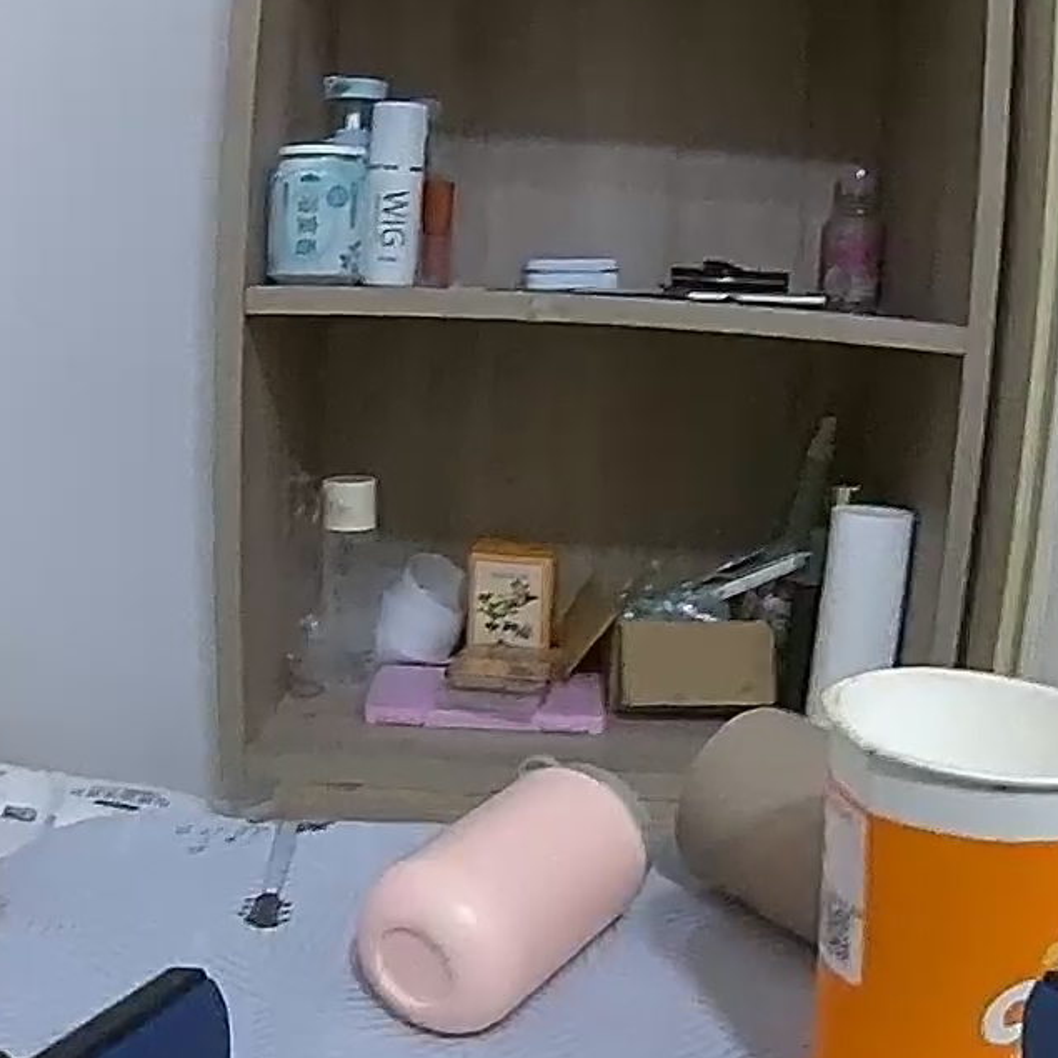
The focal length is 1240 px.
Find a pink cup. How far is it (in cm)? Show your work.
Location: (505, 895)
Endpoints: (442, 828), (565, 968)
Size in pixels = √((565 − 442)² + (968 − 828)²) = 186 px
Physical size ≈ 6.2 cm
Distance from the camera = focal length × physical size / size in pixels = 1240 × 6.2 / 186 = 41.3 cm
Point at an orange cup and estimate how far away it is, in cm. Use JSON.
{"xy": [947, 945], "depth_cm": 29.1}
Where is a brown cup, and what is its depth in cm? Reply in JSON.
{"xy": [755, 820], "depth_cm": 44.3}
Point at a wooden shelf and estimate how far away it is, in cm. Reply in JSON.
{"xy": [613, 312], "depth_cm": 73.4}
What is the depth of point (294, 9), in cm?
73.3
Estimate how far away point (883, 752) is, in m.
0.283
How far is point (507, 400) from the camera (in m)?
1.003
